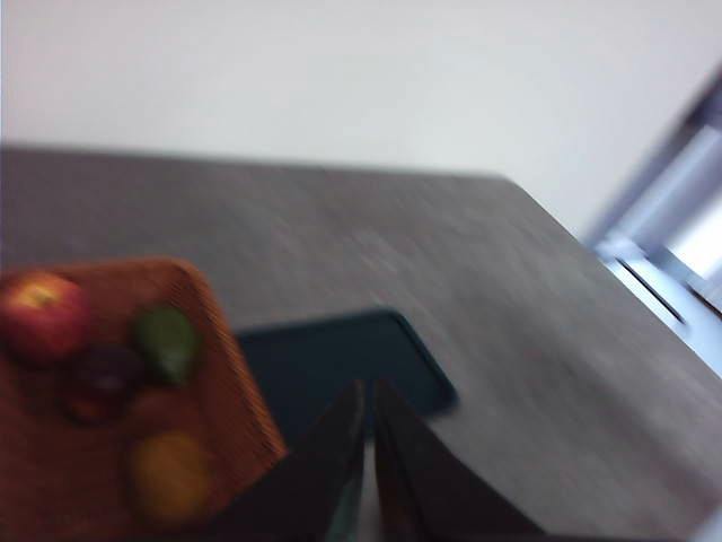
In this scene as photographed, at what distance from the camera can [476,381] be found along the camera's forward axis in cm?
66.5

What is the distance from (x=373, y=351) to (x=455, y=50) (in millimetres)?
570

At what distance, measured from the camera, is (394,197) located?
0.958 meters

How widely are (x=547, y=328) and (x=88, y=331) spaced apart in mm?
656

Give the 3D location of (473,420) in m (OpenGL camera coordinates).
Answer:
(0.123, -0.177, -0.610)

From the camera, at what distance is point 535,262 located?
3.208ft

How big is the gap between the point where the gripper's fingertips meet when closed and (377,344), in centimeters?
51.8

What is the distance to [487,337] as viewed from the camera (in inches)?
29.37

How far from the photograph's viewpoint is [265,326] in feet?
1.941

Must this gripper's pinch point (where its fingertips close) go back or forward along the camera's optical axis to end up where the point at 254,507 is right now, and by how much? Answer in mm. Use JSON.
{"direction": "back", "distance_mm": 50}

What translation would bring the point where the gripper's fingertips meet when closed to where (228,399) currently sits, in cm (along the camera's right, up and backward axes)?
(-12.6, -8.3, -33.0)

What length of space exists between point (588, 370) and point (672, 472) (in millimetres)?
168

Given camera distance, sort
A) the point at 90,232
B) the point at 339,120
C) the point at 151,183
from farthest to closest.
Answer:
the point at 339,120, the point at 151,183, the point at 90,232

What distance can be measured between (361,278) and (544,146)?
0.733 metres

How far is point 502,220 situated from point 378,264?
401 millimetres

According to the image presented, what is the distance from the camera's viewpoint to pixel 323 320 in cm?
63.6

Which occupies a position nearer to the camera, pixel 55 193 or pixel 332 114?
pixel 55 193

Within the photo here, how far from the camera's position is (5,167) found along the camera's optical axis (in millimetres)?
620

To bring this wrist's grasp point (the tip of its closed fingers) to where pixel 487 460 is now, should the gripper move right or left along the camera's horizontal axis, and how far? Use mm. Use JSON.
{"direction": "right", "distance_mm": 131}

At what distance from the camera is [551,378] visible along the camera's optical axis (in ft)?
2.397

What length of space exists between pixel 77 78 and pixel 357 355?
1.588ft

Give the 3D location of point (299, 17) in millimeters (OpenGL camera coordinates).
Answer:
(-98, 355, -718)

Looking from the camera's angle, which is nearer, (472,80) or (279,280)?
(279,280)

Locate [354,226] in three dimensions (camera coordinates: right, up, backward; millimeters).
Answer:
(-24, 74, -828)

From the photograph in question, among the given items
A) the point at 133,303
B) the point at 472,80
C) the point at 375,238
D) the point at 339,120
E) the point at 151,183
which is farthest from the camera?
the point at 472,80

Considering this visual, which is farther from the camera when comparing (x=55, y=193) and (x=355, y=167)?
(x=355, y=167)

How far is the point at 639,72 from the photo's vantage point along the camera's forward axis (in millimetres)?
1207
